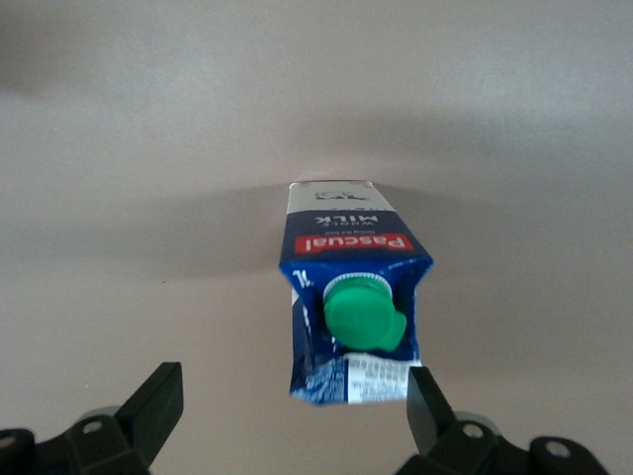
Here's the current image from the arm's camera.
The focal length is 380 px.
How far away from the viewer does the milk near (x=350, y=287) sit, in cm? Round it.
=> 17 cm
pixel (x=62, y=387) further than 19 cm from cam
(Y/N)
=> Y
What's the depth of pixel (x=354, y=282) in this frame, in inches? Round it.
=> 7 in
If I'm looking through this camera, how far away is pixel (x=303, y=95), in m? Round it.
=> 0.32 m
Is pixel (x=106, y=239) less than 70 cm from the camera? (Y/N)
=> Y
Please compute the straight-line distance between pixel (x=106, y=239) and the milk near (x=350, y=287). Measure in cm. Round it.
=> 29 cm
